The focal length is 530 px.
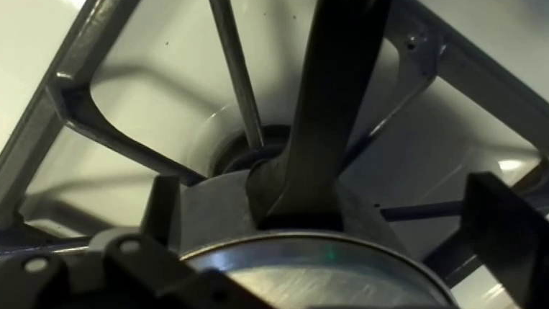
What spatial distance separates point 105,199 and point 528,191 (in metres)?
0.237

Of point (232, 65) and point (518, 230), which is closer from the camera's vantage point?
point (518, 230)

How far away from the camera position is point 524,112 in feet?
0.874

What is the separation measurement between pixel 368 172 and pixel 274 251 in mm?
141

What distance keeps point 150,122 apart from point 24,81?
0.068 metres

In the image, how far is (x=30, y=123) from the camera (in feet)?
0.786

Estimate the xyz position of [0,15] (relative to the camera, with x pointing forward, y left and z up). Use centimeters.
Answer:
(23.1, 12.7, 6.4)

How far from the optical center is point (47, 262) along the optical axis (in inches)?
4.18

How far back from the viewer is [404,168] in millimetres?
314

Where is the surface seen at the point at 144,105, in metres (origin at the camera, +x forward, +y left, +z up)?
(0.277, 0.070, 0.026)

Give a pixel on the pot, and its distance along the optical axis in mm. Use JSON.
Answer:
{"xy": [222, 213], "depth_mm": 207}

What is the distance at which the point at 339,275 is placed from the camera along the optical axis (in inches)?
7.50

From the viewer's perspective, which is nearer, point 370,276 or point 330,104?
point 330,104

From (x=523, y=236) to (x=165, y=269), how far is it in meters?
0.087

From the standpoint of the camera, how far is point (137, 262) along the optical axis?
0.109 meters

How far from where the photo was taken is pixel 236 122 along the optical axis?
28.6cm

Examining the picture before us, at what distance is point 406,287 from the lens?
0.661ft
